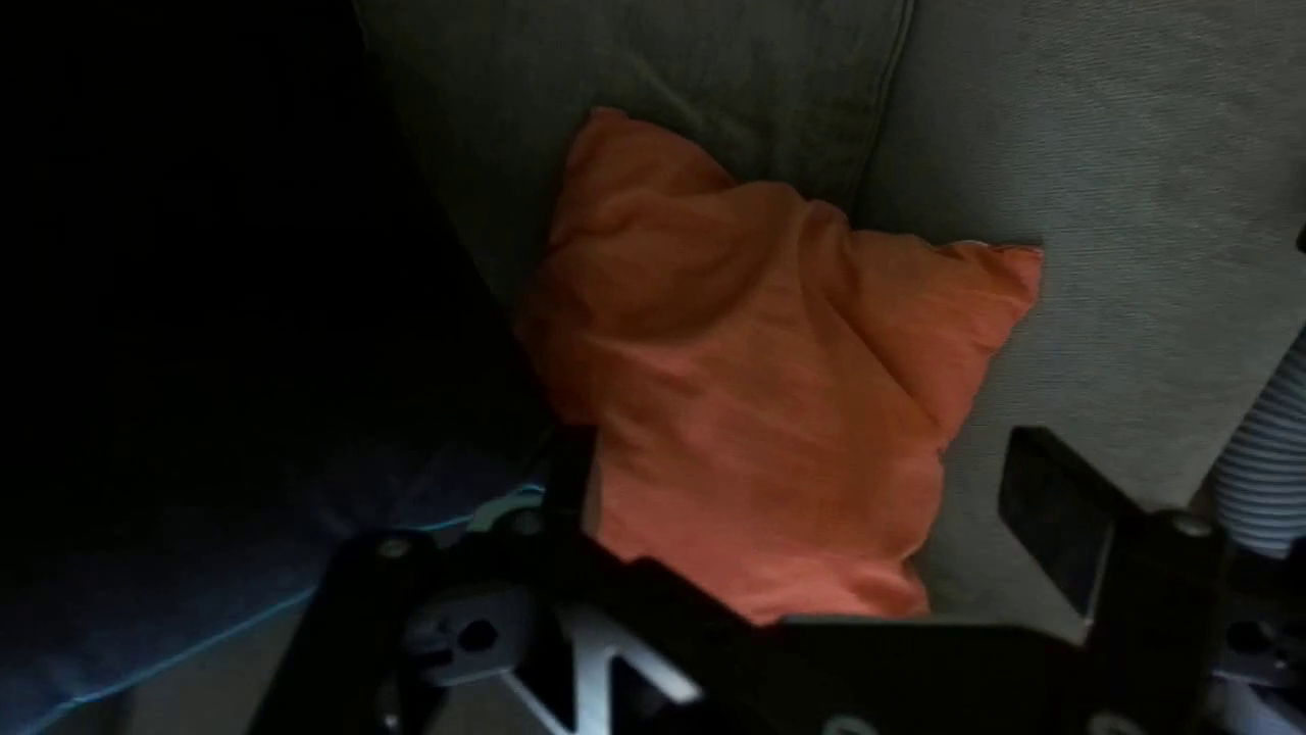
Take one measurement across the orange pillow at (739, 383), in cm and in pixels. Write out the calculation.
Actual size ≈ 33.7 cm
Endpoints: (523, 312), (942, 450)
Size in the image = √((942 − 523)² + (450 − 312)²) = 441 px
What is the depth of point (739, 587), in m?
0.49
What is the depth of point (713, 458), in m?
0.50
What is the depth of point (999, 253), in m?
0.57
